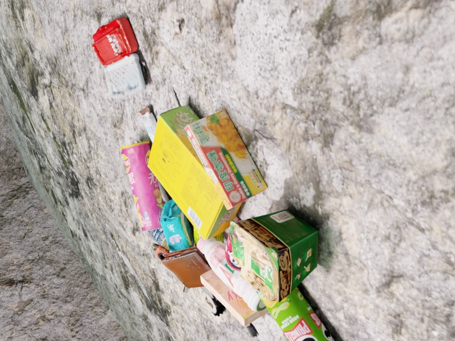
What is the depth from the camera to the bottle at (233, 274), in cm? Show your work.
Edges: (207, 239), (256, 311)
Physical span across the view ~ 17.8 cm
Span in the image = sqrt((256 - 207)**2 + (311 - 239)**2) = 87 px
Focal length ~ 520 px
Depth = focal length * physical span / span in the image = 520 * 17.8 / 87 = 106.4 cm
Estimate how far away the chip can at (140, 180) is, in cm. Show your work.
Edges: (134, 143), (157, 228)
Physical span across the view ~ 21.5 cm
Span in the image = sqrt((157 - 134)**2 + (228 - 143)**2) = 88 px
Depth = focal length * physical span / span in the image = 520 * 21.5 / 88 = 127.0 cm
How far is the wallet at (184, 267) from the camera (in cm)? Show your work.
Edges: (170, 252), (203, 286)
Physical span across the view ~ 10.6 cm
Span in the image = sqrt((203 - 170)**2 + (286 - 252)**2) = 47 px
Depth = focal length * physical span / span in the image = 520 * 10.6 / 47 = 117.3 cm
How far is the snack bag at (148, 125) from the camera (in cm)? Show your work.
Edges: (140, 110), (153, 140)
Physical span across the view ~ 7.4 cm
Span in the image = sqrt((153 - 140)**2 + (140 - 110)**2) = 33 px
Depth = focal length * physical span / span in the image = 520 * 7.4 / 33 = 116.6 cm
